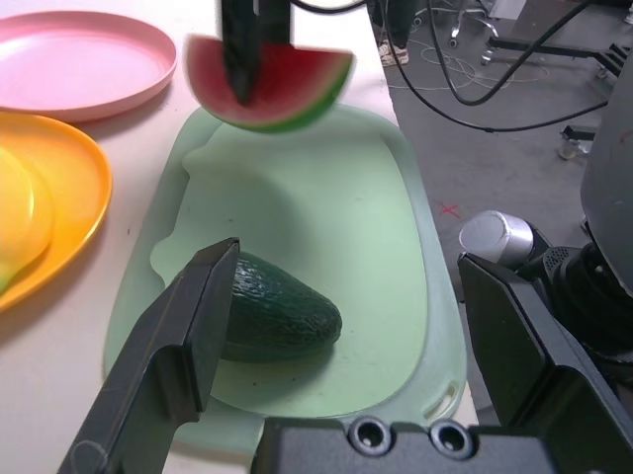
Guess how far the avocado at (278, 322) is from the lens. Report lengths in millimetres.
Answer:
186 millimetres.
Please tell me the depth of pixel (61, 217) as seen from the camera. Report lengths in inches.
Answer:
10.3 inches.
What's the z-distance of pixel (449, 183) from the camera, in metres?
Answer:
1.714 metres.
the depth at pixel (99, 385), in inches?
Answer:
8.0 inches.
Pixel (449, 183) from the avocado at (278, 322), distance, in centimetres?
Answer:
166.8 centimetres.
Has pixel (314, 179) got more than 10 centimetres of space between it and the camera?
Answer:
Yes.
